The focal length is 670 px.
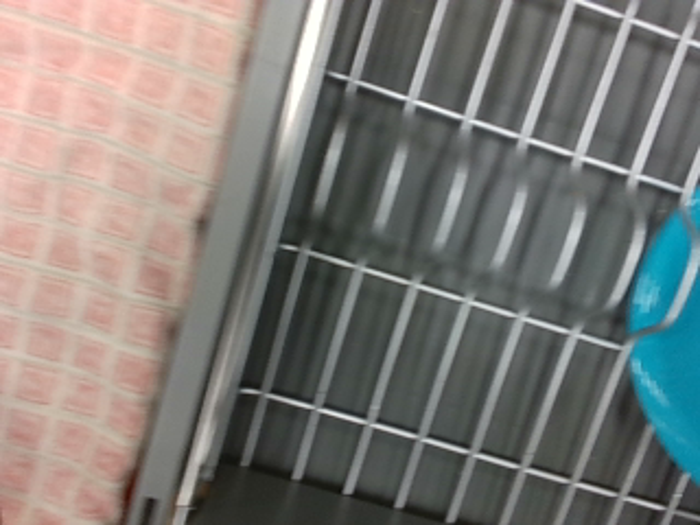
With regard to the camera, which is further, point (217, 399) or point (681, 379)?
point (681, 379)

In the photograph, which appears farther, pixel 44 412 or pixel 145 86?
pixel 44 412

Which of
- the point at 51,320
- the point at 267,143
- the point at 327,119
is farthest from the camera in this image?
the point at 327,119

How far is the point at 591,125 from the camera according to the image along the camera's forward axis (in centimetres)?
36.6

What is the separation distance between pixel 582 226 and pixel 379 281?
0.117 meters

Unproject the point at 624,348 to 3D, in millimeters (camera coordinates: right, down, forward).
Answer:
(146, 49, 374)

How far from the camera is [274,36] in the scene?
0.266 meters

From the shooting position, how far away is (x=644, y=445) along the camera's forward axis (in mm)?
392

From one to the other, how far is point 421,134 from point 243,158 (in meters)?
0.123

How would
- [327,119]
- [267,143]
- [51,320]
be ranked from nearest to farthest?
1. [267,143]
2. [51,320]
3. [327,119]

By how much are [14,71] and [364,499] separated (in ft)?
0.930

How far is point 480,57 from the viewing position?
1.179 feet

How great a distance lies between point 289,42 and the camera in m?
0.267

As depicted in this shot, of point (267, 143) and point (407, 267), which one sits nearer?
point (267, 143)

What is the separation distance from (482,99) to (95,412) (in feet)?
0.825

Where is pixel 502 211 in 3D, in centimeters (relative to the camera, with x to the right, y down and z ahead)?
(7.8, -2.8, 37.2)

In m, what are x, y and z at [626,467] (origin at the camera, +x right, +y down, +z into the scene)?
(0.155, 0.121, 0.395)

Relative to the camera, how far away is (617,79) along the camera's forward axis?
36.2 centimetres

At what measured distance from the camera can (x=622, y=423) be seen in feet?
1.285

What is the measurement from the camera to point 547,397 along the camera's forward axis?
1.275ft

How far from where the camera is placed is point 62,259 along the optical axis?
30.6 centimetres

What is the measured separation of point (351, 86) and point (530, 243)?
132 mm
